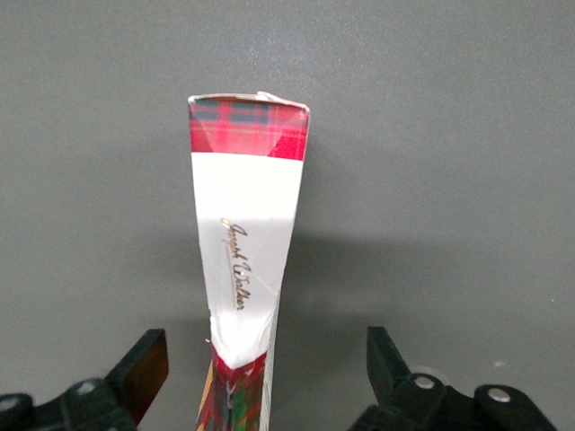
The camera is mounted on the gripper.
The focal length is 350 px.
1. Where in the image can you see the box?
[247, 260]
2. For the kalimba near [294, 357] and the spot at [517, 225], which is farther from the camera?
not found
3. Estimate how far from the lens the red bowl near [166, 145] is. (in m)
not found
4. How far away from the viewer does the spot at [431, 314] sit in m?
0.236 meters
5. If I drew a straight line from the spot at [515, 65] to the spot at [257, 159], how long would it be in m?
0.183 meters
